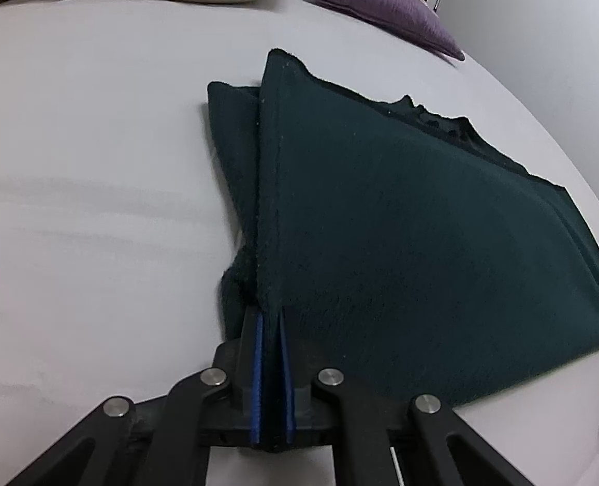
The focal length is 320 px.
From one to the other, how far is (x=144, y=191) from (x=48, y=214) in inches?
2.10

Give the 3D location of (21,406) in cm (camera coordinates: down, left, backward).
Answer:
(6.4, 10.2, -7.3)

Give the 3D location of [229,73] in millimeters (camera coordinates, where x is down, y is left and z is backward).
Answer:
(-151, 59, -250)

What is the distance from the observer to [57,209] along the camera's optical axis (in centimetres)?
12.4

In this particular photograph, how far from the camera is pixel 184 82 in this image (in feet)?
0.724

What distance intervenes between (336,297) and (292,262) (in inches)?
0.98

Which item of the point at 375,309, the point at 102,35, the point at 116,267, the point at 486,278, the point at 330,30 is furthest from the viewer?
the point at 330,30

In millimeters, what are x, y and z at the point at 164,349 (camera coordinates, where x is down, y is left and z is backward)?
(42, 52, -111)

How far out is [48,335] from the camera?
0.308 feet

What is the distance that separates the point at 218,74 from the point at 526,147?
1.874 ft

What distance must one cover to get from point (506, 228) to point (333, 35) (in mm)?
416

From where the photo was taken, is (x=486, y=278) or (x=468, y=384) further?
(x=486, y=278)

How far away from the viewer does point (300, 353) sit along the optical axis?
0.091m

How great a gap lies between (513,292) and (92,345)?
0.777 ft

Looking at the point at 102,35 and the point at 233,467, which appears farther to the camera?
the point at 102,35

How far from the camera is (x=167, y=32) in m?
0.278

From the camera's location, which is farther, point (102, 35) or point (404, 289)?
point (102, 35)

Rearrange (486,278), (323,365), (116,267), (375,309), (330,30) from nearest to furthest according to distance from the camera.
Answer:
(323,365) → (116,267) → (375,309) → (486,278) → (330,30)

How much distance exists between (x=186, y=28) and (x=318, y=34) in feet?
0.712

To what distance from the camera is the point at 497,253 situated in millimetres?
189

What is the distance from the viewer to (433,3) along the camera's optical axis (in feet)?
6.821

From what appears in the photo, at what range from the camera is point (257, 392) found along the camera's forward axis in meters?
0.076

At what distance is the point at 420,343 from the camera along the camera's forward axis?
0.467ft
